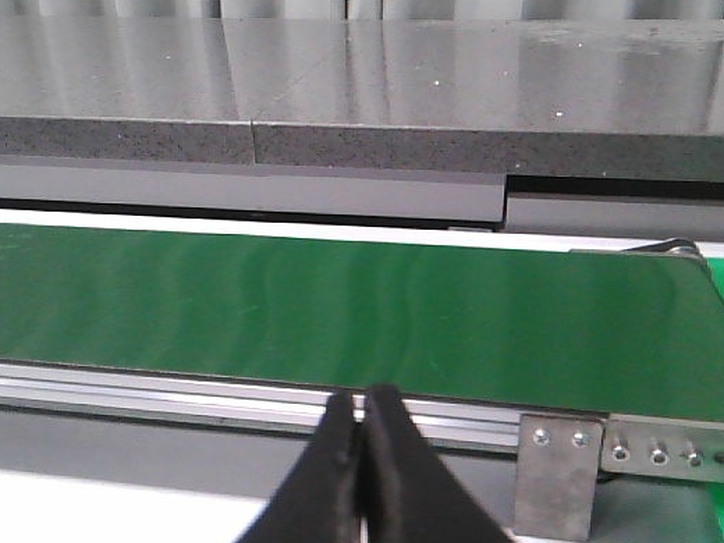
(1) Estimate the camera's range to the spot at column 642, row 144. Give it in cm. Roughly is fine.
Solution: 54
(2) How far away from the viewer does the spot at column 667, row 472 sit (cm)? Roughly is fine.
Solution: 29
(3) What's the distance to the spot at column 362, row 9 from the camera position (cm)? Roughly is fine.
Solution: 114
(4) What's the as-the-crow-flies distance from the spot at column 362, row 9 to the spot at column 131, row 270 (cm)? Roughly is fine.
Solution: 87
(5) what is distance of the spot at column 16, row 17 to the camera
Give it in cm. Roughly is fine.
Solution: 119
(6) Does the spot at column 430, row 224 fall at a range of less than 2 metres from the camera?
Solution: Yes.
